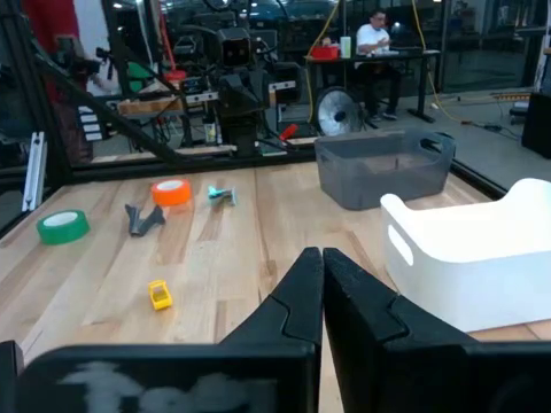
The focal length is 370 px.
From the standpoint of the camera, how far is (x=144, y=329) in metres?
0.356

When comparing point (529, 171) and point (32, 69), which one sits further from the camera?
point (529, 171)

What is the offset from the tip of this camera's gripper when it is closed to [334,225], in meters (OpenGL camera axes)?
(0.066, -0.008, -0.404)

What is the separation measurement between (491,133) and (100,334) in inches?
165.05

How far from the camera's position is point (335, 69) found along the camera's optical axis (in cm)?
399.2

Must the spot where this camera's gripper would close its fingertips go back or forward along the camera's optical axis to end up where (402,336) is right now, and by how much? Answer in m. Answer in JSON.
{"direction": "back", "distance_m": 0.049}

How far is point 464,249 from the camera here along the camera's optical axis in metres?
0.422

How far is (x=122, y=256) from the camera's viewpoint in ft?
1.576

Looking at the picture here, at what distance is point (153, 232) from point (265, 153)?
31.2cm

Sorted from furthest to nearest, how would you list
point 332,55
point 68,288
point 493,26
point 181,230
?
point 493,26
point 332,55
point 181,230
point 68,288

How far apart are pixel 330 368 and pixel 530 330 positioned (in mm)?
179

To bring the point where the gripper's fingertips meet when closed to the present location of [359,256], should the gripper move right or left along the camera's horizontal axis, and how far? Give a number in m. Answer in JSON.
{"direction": "right", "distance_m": 0.085}

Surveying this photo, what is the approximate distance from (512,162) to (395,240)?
322.5 cm

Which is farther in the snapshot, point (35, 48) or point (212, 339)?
point (35, 48)

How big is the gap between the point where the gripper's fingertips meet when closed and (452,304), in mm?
238

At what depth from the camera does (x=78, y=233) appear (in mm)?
538

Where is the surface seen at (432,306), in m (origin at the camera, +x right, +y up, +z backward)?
(0.134, -0.086, -0.312)

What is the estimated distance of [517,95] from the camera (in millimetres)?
4623

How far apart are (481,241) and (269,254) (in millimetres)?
250

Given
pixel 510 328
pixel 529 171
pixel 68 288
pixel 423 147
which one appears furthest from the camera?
pixel 529 171

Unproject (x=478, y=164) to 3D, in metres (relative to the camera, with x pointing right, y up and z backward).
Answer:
(1.665, 0.344, -2.982)

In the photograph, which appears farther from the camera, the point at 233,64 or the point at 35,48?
the point at 35,48

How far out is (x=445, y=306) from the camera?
0.990 ft

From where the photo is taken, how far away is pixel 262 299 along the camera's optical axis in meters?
0.381

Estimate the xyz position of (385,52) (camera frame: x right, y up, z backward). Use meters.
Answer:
(1.169, 1.642, -3.912)

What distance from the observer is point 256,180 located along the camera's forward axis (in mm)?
695

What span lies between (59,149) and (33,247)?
27.7 cm
